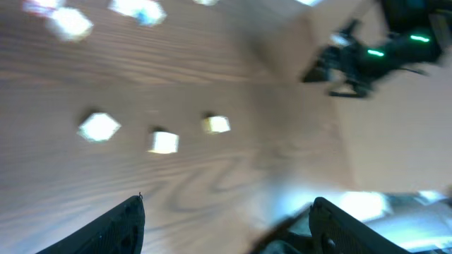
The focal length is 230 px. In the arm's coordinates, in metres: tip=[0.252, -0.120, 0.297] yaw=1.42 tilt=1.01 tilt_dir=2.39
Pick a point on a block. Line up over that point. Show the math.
Block: at (164, 140)
Where the gripper would land: (77, 202)
Error right in the image ≈ 0.103 m
Error up in the image ≈ 0.102 m
Image right, in the arm's axes = (cos(yaw), sin(yaw)) = (cos(1.42), sin(1.42)) = (0.150, 0.989)
Image up, in the arm's axes = (-sin(yaw), cos(yaw)) = (-0.989, 0.150)
Move = error right × image right + error up × image up = 0.103 × (0.150, 0.989) + 0.102 × (-0.989, 0.150) = (-0.085, 0.117) m
New position = tip + move = (0.252, -0.120) + (-0.085, 0.117) = (0.167, -0.003) m
Length of the move = √((-0.085)² + 0.117²) = 0.145 m
Already lined up (within 0.02 m)? 0.145 ≥ 0.02, so no
